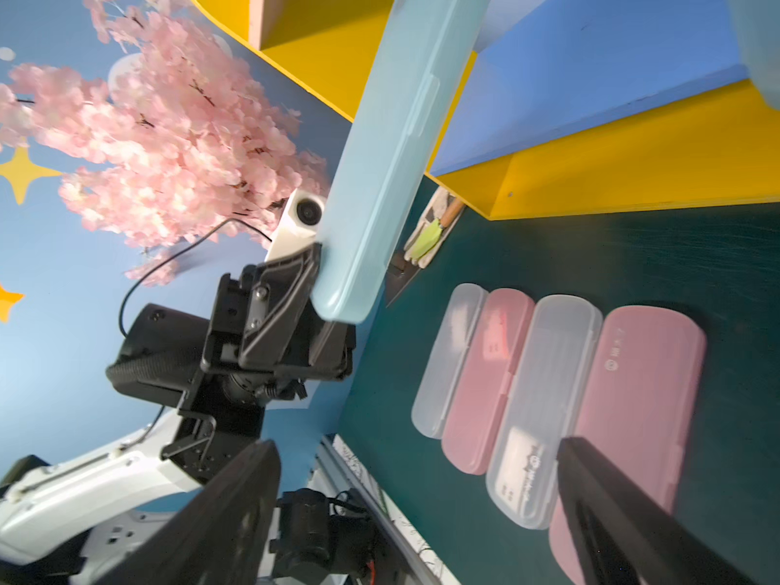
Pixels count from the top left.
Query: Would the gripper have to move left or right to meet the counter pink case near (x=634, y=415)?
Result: right
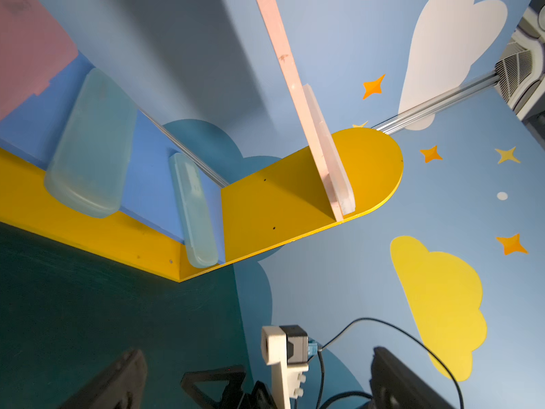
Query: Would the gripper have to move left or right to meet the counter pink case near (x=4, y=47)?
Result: left
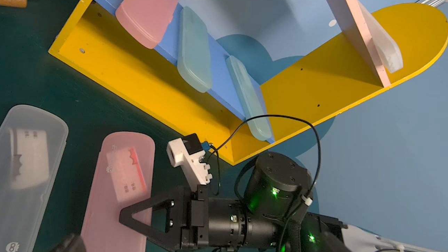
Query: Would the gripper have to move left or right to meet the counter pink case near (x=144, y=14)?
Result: left
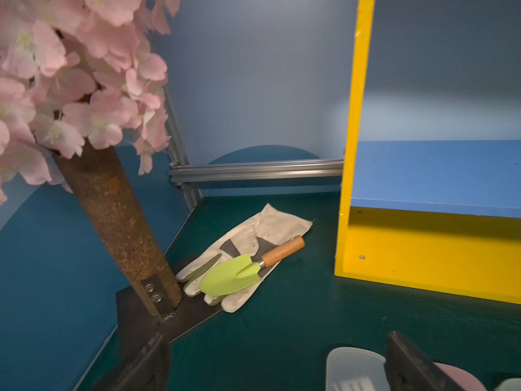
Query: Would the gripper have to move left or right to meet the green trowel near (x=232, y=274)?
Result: left
